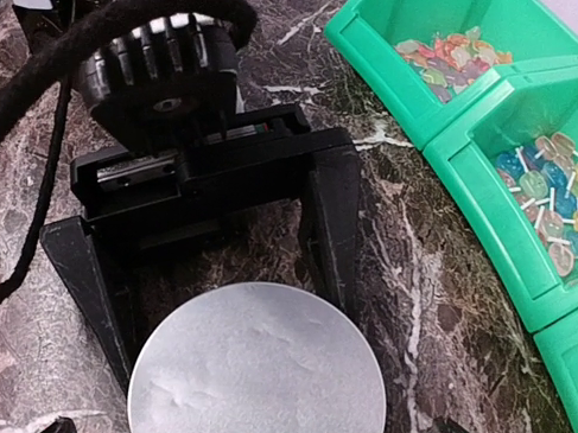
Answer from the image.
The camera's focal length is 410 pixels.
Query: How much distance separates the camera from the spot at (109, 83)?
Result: 7.3 cm.
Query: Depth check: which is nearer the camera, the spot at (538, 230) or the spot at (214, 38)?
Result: The spot at (214, 38).
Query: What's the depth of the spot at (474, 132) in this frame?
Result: 21.3 cm.
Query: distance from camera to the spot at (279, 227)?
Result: 22.4 cm.
